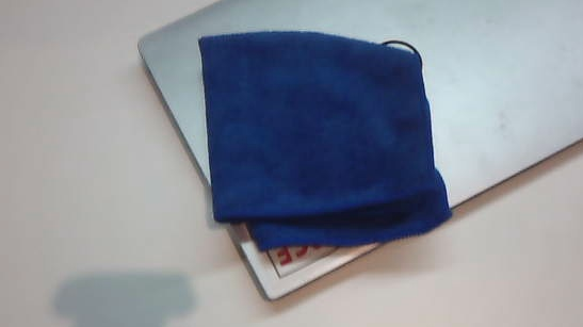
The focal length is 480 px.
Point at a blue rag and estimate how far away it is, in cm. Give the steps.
Location: (318, 118)
Edges: (207, 146), (429, 128)
Size in the image = √((429 - 207)² + (146 - 128)²) = 223 px
Physical size ≈ 14.3 cm
Distance = focal length · physical size / size in the image = 480 · 14.3 / 223 = 30.8 cm
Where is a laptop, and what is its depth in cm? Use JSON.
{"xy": [519, 44], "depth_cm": 36.2}
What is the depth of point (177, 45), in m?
0.372
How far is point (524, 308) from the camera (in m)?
0.329
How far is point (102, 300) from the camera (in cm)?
34.3
